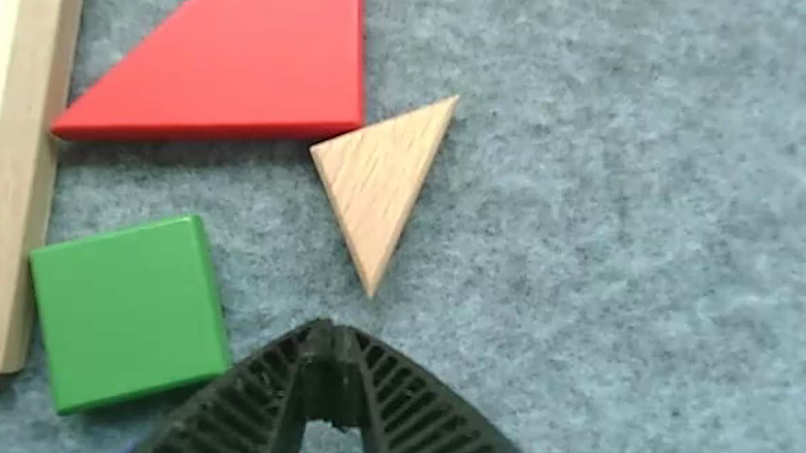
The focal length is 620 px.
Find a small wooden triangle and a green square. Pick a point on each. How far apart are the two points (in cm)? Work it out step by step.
Small wooden triangle: pixel (371, 168), depth ≈ 13.1 cm
Green square: pixel (128, 298), depth ≈ 12.8 cm
Difference across the image ≈ 5.6 cm
Depth difference = 13.1 − 12.8 = 0.3 cm
Total distance = √(difference across the image² + depth difference²) = √(5.6² + 0.3²) = 5.6 cm
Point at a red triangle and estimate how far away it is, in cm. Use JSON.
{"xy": [257, 57], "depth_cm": 13.7}
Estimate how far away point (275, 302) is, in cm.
13.7
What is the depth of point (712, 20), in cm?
14.8
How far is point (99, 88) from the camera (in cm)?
13.6
